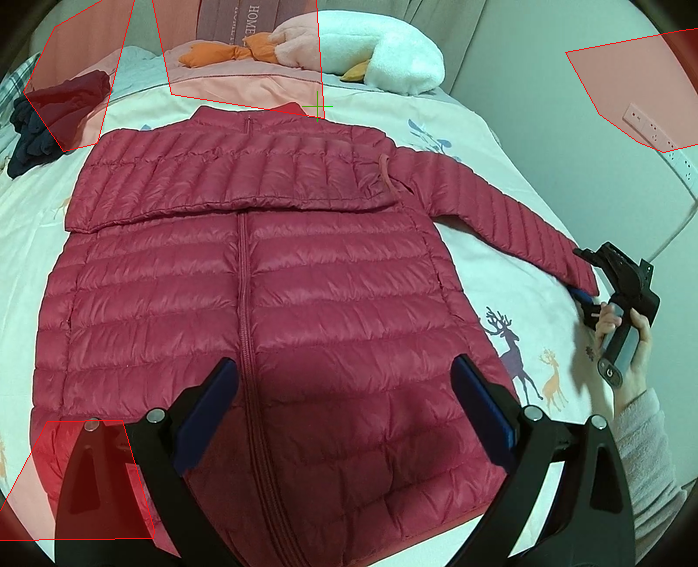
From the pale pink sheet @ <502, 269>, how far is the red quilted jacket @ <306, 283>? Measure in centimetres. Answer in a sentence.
Measured in 3D, the distance from the pale pink sheet @ <502, 269> to the red quilted jacket @ <306, 283> is 24.7 cm.

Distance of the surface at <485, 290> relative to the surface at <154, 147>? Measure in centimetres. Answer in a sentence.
Measured point to point, the surface at <154, 147> and the surface at <485, 290> are 42.3 cm apart.

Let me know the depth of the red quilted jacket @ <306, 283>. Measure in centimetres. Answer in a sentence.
The distance between the camera and the red quilted jacket @ <306, 283> comes out to 19.4 cm.

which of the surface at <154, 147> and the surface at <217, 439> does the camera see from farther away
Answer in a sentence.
Of the surface at <154, 147> and the surface at <217, 439>, the one with the larger depth is the surface at <154, 147>.

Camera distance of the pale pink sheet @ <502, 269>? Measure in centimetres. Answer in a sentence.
In camera coordinates, the pale pink sheet @ <502, 269> has a depth of 29.5 cm.

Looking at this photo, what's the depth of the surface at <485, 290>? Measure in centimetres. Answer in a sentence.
Measured from the camera, the surface at <485, 290> is 26.8 cm away.

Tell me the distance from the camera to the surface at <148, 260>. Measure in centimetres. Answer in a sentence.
As far as I can tell, the surface at <148, 260> is 17.4 cm from the camera.

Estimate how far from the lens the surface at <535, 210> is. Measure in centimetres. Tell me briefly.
The depth of the surface at <535, 210> is 43.9 cm.

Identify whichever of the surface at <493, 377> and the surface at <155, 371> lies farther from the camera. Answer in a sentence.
As for the surface at <493, 377> and the surface at <155, 371>, the farther away is the surface at <493, 377>.

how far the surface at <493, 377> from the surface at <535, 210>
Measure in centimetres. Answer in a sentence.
The actual distance between the surface at <493, 377> and the surface at <535, 210> is close to 43.7 cm.

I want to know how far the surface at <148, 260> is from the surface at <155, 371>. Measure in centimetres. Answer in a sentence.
The distance separating the surface at <148, 260> and the surface at <155, 371> is roughly 9.8 cm.

